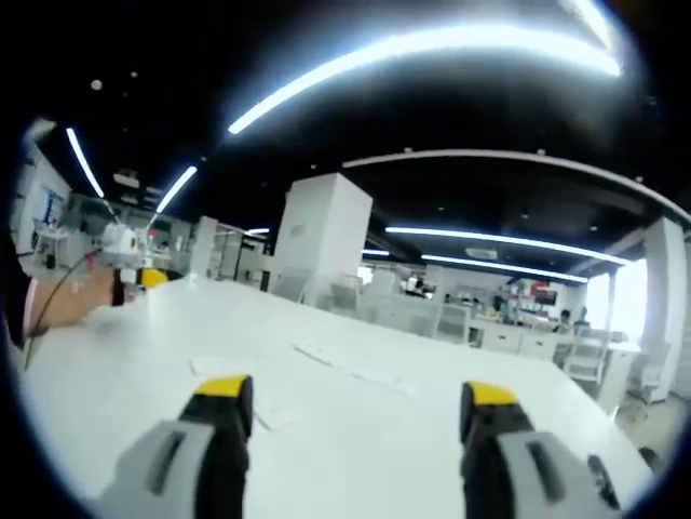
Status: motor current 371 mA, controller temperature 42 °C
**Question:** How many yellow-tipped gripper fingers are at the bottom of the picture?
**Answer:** Two

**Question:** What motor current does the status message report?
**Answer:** The reported motor current is 371 mA.

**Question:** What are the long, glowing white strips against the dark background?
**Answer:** They are ceiling lights.

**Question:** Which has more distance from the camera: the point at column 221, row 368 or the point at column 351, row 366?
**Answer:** the point at column 351, row 366

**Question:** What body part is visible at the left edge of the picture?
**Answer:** A person's arm

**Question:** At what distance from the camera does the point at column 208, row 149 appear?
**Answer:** 2.75 m

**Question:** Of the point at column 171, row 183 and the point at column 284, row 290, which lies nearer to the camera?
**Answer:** the point at column 284, row 290

